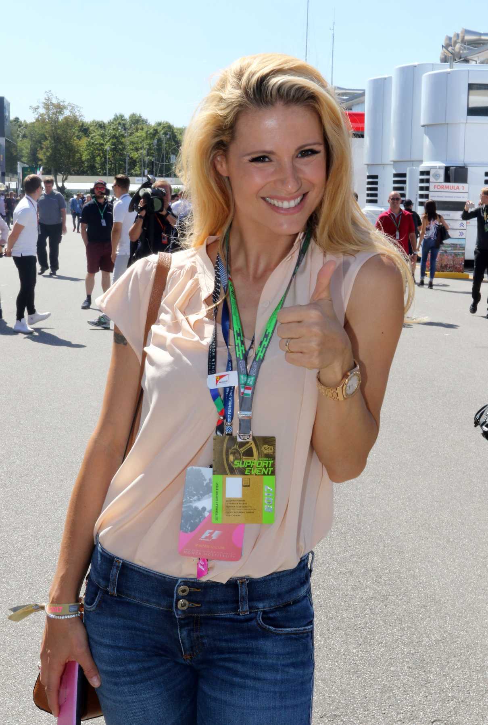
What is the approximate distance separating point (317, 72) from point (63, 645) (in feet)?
4.81

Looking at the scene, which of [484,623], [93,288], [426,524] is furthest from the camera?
[93,288]

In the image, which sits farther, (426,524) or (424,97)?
(424,97)

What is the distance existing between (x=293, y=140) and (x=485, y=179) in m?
22.9

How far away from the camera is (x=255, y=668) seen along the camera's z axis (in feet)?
5.65

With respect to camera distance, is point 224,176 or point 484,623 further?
point 484,623

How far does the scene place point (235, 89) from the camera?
2.05 metres

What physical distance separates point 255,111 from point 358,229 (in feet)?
1.23

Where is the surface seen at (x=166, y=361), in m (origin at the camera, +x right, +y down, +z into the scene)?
(-0.17, 0.00, 1.91)

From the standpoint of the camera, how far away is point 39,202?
1905 cm

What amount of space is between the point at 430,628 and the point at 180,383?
2.30m

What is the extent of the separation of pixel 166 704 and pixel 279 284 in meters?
0.95

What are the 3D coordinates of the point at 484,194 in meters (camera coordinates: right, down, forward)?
(4.12, -2.87, 14.49)

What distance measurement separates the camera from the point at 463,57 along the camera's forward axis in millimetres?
35344

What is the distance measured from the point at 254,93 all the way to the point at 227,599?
1.16 m

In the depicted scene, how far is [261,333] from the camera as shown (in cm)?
192

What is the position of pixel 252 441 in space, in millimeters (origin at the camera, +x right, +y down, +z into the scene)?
(18, 168, 1803)

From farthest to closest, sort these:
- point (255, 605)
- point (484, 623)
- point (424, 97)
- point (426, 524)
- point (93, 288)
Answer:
1. point (424, 97)
2. point (93, 288)
3. point (426, 524)
4. point (484, 623)
5. point (255, 605)

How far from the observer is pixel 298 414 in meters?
1.84

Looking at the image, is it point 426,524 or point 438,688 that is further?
point 426,524

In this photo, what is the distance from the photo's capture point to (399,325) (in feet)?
6.16

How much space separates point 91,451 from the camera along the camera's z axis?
6.57 ft

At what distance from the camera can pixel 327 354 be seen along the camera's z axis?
168 cm
